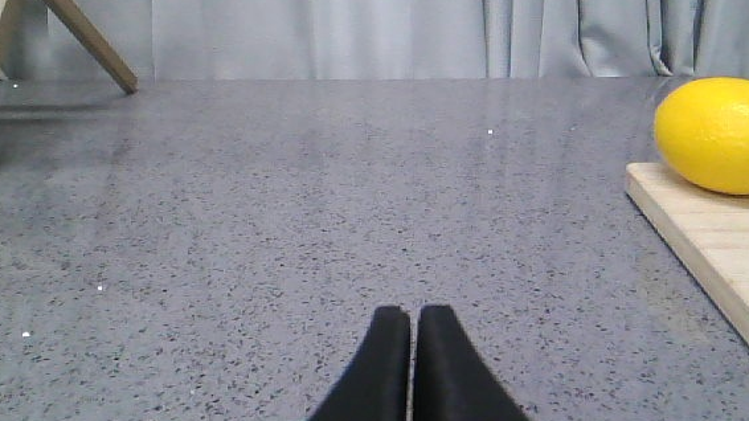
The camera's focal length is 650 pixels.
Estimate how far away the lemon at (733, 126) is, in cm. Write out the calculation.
Physical size ~ 6.4 cm
Edges: (733, 78), (733, 193)
Size in the image = 193 - 78 = 115 px
Distance = focal length * physical size / size in the image = 650 * 6.4 / 115 = 36.2 cm
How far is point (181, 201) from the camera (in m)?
0.422
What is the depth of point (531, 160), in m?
0.490
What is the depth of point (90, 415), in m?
0.243
